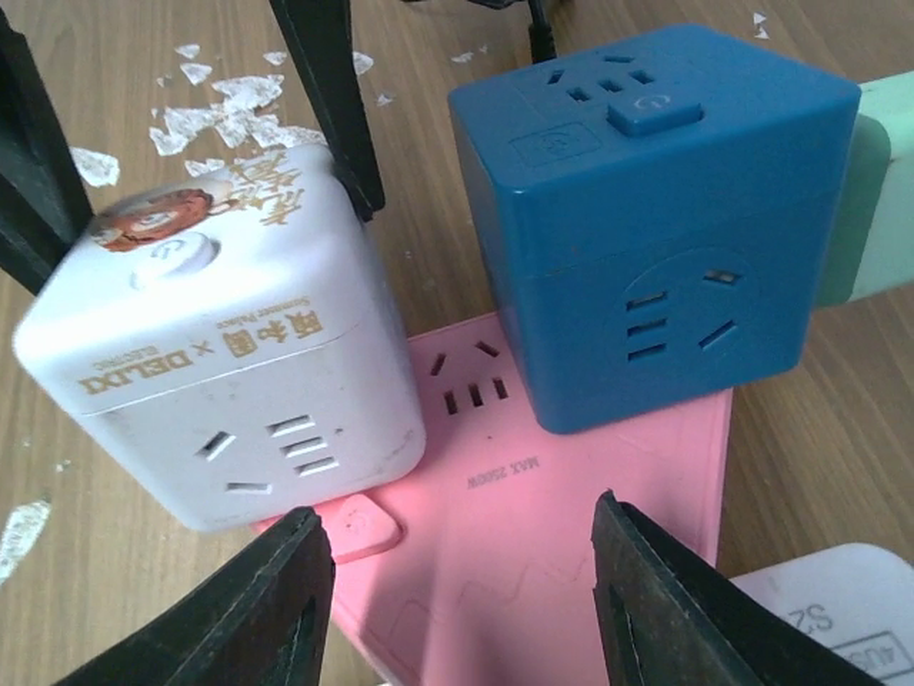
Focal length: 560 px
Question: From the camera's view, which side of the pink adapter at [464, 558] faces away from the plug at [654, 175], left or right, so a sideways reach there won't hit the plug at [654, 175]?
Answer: left

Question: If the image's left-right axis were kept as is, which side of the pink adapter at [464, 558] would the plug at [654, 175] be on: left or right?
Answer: right

